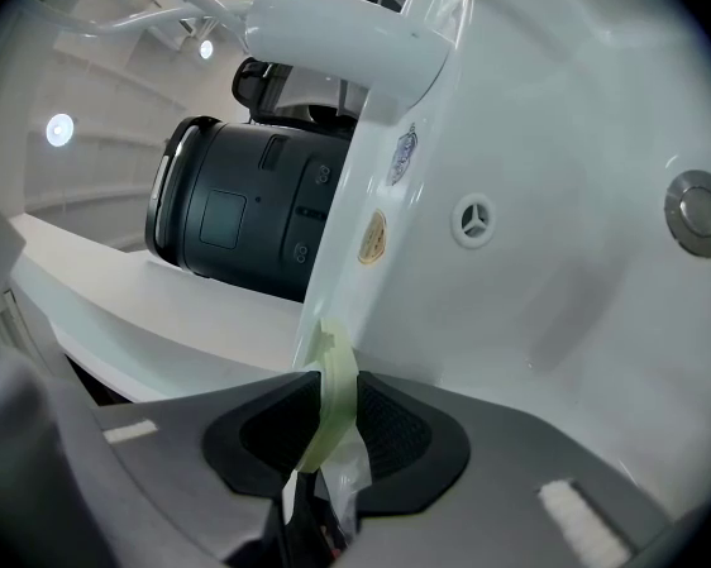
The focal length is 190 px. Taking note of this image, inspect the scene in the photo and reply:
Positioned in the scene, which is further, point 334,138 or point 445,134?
point 334,138

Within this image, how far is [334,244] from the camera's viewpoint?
0.172 meters

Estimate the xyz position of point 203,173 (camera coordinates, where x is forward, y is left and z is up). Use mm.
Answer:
(407, 436, 320)

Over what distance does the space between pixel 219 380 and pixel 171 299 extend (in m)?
0.212

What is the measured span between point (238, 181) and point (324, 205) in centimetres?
25.5

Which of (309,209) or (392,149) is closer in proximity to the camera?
(392,149)

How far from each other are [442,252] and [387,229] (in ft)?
0.108

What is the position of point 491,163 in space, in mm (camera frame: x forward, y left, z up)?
(75, -68, 58)

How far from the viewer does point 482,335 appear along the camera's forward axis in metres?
0.104

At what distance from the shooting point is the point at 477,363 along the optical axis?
0.356 ft

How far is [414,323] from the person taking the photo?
105 mm

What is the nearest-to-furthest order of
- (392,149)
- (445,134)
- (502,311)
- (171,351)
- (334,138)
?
(445,134), (502,311), (392,149), (171,351), (334,138)

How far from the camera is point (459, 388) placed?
11.4cm

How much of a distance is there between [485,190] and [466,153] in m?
0.020

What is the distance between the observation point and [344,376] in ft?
0.335

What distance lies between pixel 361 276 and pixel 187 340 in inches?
12.92

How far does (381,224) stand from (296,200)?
442 mm

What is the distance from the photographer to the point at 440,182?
8.0cm

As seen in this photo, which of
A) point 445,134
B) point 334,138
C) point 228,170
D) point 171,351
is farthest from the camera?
point 334,138

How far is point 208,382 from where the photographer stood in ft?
0.898

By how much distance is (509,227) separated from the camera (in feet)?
0.276

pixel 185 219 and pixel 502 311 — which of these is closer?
pixel 502 311

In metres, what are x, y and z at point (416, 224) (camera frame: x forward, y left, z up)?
(0.089, -0.030, 0.029)
